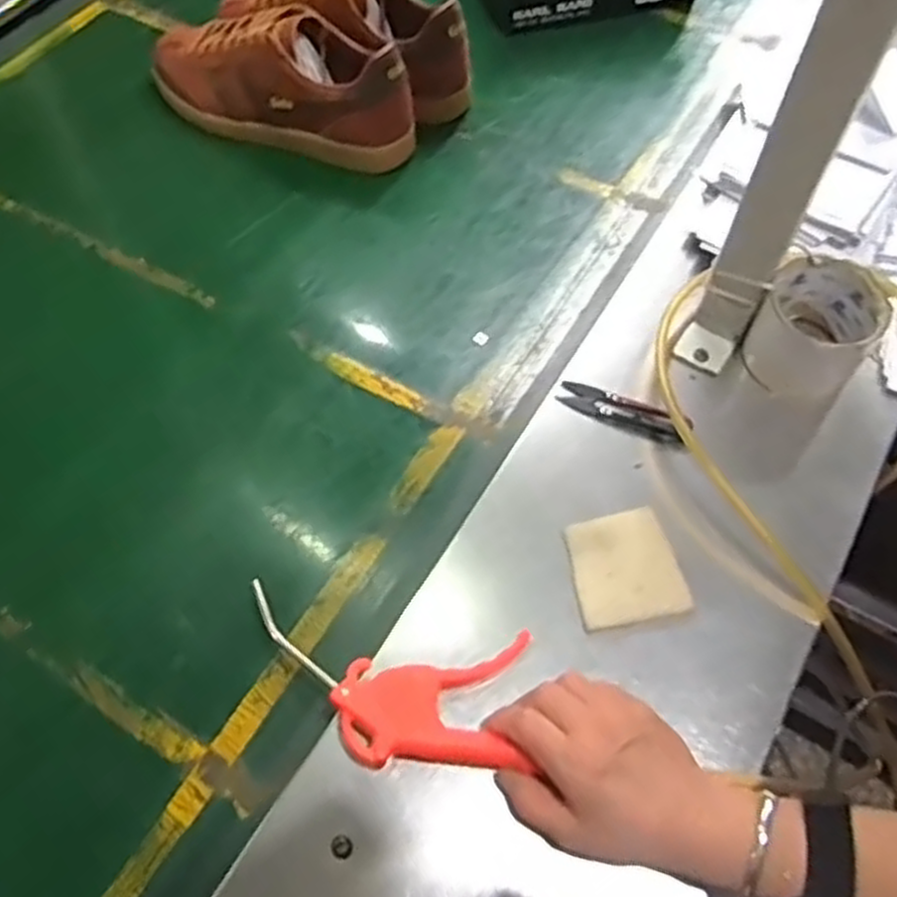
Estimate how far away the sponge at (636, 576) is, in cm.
53.8
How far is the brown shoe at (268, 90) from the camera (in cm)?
76.5
